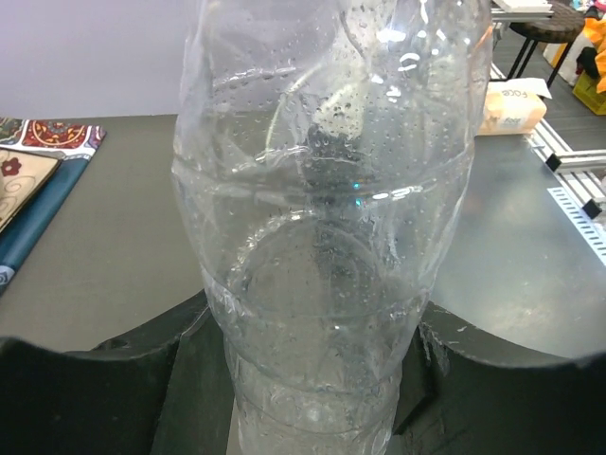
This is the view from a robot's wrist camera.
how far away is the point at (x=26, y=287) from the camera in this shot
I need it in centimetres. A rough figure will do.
50
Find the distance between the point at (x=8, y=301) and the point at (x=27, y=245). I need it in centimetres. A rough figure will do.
9
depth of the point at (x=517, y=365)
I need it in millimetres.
46
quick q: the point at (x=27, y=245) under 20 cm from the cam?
No.
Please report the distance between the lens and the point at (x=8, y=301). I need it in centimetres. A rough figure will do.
49
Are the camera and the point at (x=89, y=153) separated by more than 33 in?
No.
